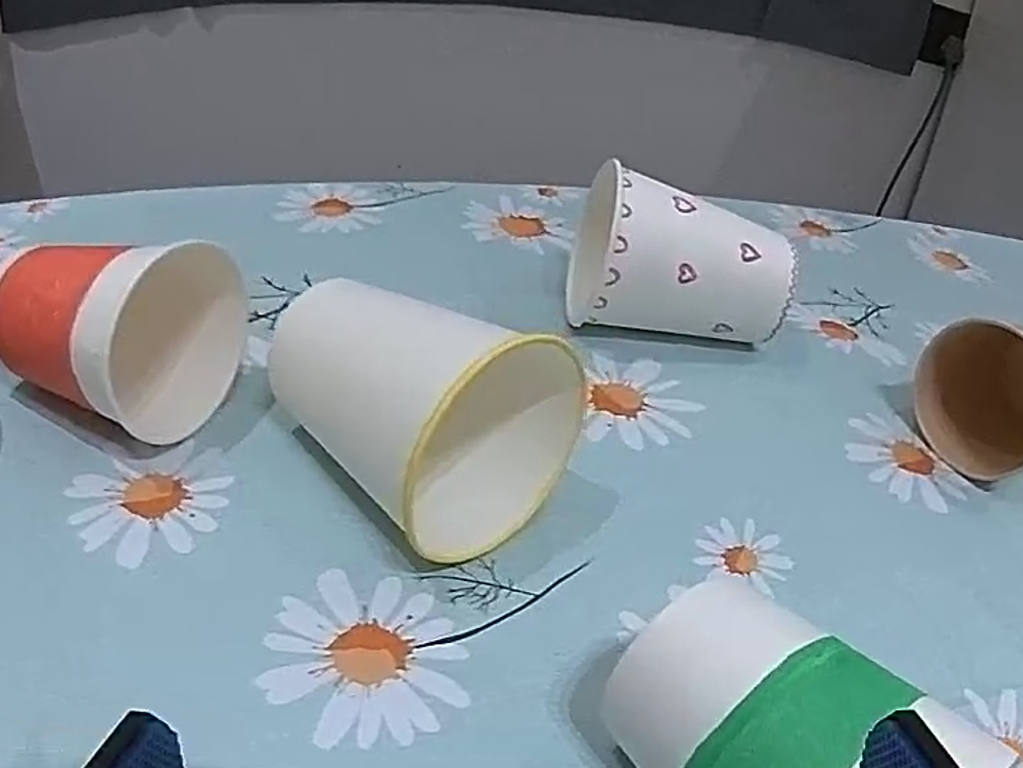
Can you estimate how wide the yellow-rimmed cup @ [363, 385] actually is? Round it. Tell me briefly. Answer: About 6cm.
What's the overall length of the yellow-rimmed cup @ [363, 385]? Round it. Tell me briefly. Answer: 10cm, roughly.
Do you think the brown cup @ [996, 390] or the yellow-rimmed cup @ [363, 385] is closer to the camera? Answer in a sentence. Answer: It looks like the yellow-rimmed cup is nearer.
